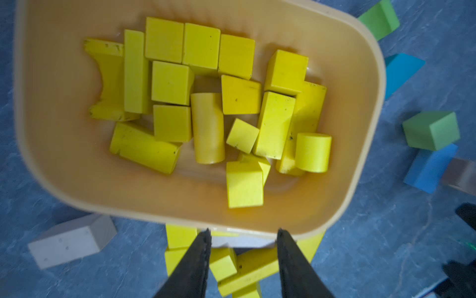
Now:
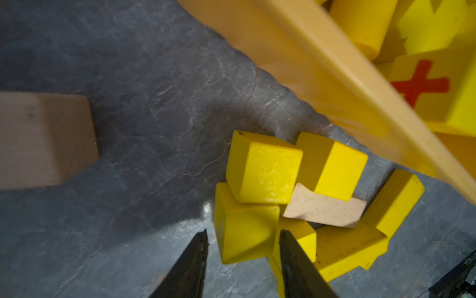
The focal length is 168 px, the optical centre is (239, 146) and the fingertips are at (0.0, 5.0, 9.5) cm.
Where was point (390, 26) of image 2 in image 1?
[224, 141]
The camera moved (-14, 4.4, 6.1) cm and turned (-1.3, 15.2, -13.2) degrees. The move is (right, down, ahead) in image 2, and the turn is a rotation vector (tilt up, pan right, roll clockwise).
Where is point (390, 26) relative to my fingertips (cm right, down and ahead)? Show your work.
In image 1: (224, 141)
Lens distortion: small
Corrected for the turn = (224, 141) rotated by (1.3, -15.2, 13.2) degrees = (179, 128)
Disparity in x = 179 - 390 = -211 px
Pixels from centre = 179 - 239 = -60 px
Depth = (focal length * move right - pixels from centre * move ahead) / disparity = (168 * (-14) - (-60) * 6.1) / (-211) = (-2352 - (-366)) / (-211) = -1986 / (-211) = 9.4 cm
Right of the camera ≈ 8.5 cm
Down from the camera ≈ -6.3 cm
From the fingertips = (right, down, depth) - fingertips = (8.5, -6.3, 9.4) - (0.0, 5.0, 9.5) = (8.5, -11.3, -0.1) cm
Would closing now pinch that exact spot? no
